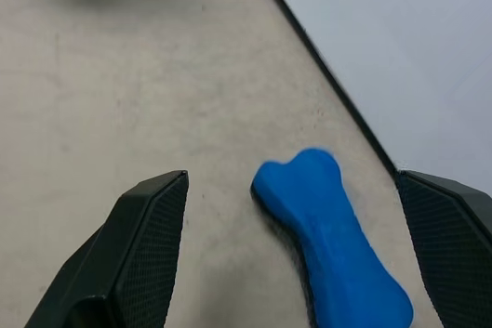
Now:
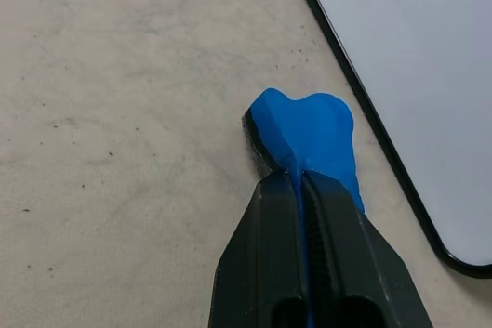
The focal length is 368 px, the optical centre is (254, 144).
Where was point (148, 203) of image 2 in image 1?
[219, 252]
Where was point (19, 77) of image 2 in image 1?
[115, 167]
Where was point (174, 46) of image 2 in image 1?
[220, 125]
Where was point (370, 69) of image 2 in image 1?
[378, 120]
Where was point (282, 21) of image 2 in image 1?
[301, 88]
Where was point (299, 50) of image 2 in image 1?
[318, 110]
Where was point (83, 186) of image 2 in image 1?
hidden
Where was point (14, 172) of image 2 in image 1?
hidden
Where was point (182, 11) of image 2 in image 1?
[222, 94]
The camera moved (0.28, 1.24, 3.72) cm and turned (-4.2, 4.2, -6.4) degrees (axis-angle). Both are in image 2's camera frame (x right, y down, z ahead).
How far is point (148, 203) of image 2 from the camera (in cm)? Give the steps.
Match in image 1: (219, 252)
Lens distortion: small
With the camera's turn undone = (219, 252) rotated by (4.2, -4.2, 6.4) degrees = (182, 218)
Shift in x = 182 - 148 = 34 px
Pixels from centre = 182 - 254 = -72 px
Depth = (focal length * move right - pixels from centre * move ahead) / shift = (368 * 0.28 - (-72) * 3.72) / 34 = (103.04 - (-267.84)) / 34 = 370.88 / 34 = 10.9 cm
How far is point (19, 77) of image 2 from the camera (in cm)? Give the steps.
Match in image 1: (115, 167)
Lens distortion: small
With the camera's turn undone = (115, 167) rotated by (4.2, -4.2, 6.4) degrees = (83, 123)
Shift in x = 83 - 19 = 64 px
Pixels from centre = 83 - 254 = -171 px
Depth = (focal length * move right - pixels from centre * move ahead) / shift = (368 * 0.28 - (-171) * 3.72) / 64 = (103.04 - (-636.12)) / 64 = 739.16 / 64 = 11.5 cm
